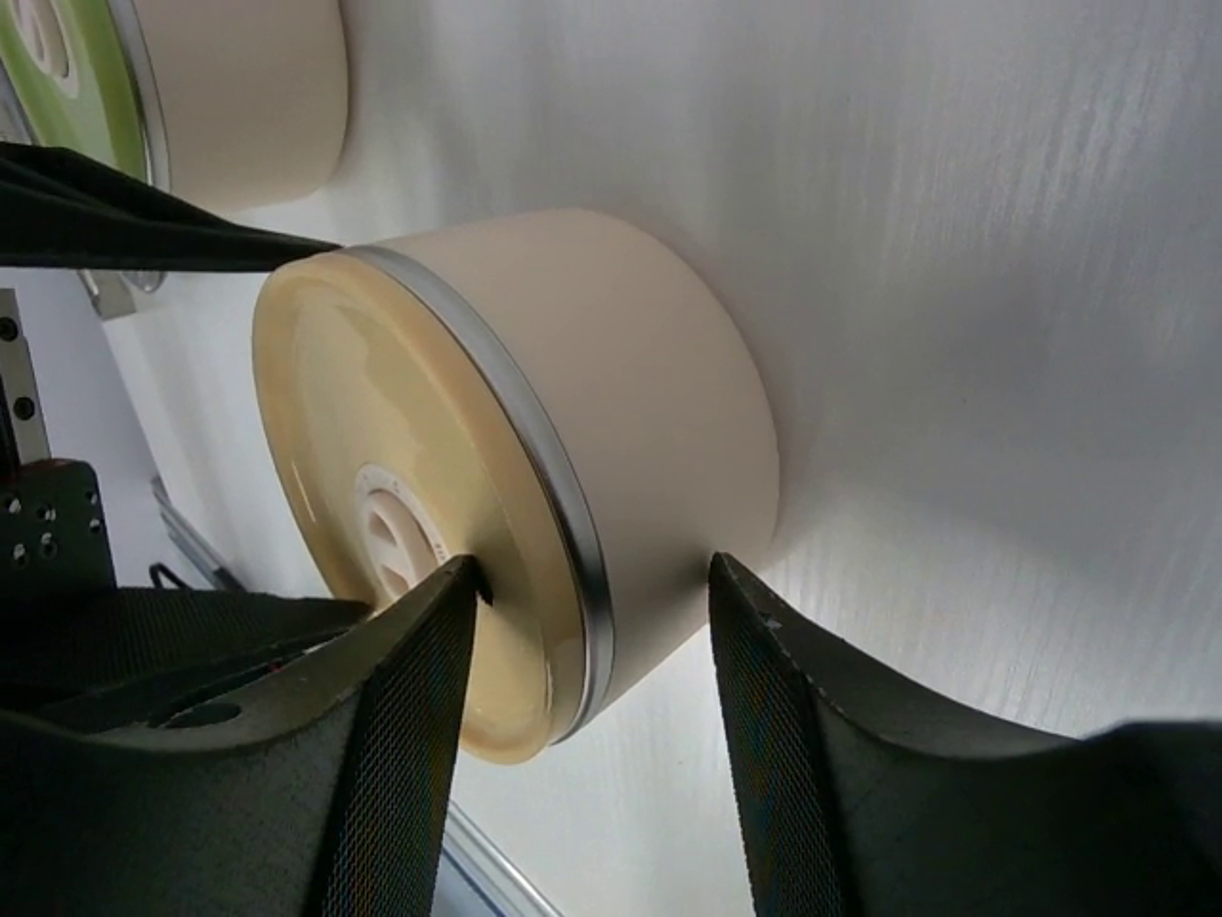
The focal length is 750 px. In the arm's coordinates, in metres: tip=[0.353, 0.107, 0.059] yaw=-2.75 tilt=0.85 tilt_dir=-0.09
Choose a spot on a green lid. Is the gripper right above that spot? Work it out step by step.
Green lid: pixel (62, 48)
Where the gripper would land: (592, 566)
Gap right in the image ≈ -0.196 m
Gap up in the image ≈ 0.087 m
Image right, in the arm's axes = (cos(yaw), sin(yaw)) = (cos(-2.75), sin(-2.75)) = (-0.924, -0.382)
Image up, in the arm's axes = (-sin(yaw), cos(yaw)) = (0.382, -0.924)
Move = gap right * image right + gap up * image up = -0.196 * (-0.924, -0.382) + 0.087 * (0.382, -0.924) = (0.214, -0.006) m
New position = tip + move = (0.353, 0.107) + (0.214, -0.006) = (0.567, 0.101) m
Length of the move = sqrt(0.214^2 + (-0.006)^2) = 0.214 m
Lined up (within 0.02 m)? 0.214 >= 0.02, so no
